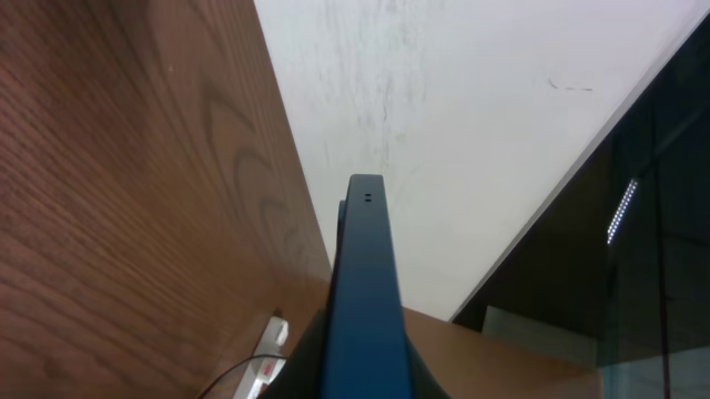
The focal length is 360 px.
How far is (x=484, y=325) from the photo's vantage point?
105.4cm

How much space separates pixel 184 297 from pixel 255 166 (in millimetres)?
171

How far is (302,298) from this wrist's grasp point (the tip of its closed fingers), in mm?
777

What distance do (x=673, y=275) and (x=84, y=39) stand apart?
3.457 meters

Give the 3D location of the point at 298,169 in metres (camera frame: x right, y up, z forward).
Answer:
(-0.096, 0.051, 0.591)

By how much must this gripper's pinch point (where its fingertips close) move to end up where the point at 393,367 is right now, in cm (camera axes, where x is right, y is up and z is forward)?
(0.7, 0.4, -3.2)

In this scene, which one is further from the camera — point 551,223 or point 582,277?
point 582,277

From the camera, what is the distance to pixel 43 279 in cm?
23.4

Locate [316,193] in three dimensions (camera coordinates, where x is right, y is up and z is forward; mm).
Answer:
(-75, 12, 662)

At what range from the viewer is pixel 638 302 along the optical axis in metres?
2.763

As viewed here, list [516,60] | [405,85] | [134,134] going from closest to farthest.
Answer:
[134,134], [516,60], [405,85]

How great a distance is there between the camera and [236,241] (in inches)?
18.27

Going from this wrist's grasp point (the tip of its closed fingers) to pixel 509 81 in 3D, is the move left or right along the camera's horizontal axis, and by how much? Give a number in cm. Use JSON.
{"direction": "right", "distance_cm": 14.2}

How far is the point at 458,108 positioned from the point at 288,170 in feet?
0.911

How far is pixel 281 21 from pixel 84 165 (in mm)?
228

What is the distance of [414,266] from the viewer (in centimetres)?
79.3

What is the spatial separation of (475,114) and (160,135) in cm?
29.9

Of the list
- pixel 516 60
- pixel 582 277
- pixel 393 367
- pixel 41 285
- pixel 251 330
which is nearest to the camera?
pixel 393 367

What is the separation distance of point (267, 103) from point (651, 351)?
3.610 metres

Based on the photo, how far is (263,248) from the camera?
54.6 centimetres

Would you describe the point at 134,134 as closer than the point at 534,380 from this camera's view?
Yes

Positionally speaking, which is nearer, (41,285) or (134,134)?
(41,285)

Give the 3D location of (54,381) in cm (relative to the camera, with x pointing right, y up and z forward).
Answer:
(-22.4, -13.5, 26.4)

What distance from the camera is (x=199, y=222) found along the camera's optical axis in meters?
0.375

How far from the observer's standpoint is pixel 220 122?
359 millimetres

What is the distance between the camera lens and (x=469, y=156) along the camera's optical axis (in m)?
0.435

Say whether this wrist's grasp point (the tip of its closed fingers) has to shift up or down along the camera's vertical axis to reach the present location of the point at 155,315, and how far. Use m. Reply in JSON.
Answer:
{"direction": "down", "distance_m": 0.080}
